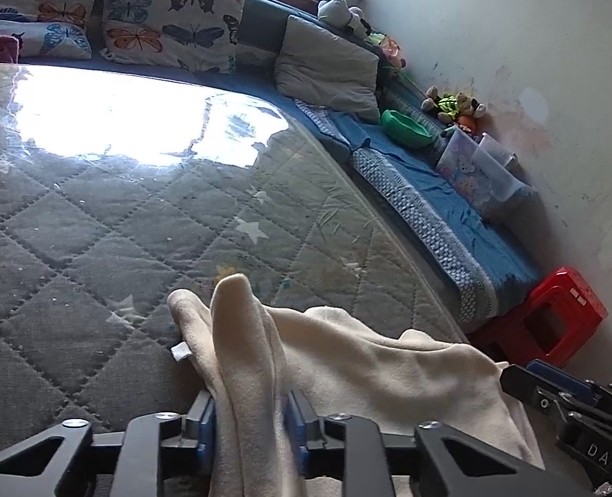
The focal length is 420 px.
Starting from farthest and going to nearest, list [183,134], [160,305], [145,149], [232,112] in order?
[232,112] > [183,134] > [145,149] > [160,305]

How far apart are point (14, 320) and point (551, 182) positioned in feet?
6.666

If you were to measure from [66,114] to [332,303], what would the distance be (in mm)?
280

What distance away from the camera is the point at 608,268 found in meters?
1.462

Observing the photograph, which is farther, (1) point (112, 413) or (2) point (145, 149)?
(2) point (145, 149)

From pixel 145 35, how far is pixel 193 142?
1368mm

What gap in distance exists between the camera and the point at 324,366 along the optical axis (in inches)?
7.81

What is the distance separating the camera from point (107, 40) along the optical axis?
1.323 m

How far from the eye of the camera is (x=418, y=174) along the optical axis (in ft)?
5.616

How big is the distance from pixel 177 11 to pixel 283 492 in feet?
5.729

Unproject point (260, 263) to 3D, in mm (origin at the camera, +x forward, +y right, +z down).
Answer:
(284, -31, 10)

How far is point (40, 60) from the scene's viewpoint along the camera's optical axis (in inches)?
41.87

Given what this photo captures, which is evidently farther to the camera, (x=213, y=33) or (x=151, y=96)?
(x=213, y=33)

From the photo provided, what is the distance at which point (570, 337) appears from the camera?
1342mm

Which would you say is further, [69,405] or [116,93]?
[116,93]

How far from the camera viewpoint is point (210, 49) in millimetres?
1583

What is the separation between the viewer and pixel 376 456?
8.2 centimetres

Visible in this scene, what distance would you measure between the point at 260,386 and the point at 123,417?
6.7 centimetres

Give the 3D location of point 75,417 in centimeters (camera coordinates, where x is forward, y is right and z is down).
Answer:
(14.4, -9.5, 6.9)

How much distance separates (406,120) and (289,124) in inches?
65.70

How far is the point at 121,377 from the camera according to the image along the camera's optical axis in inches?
6.71

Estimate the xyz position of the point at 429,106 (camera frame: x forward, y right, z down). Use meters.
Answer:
(2.040, 0.658, -0.750)

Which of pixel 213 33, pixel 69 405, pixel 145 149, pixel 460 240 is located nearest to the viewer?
pixel 69 405
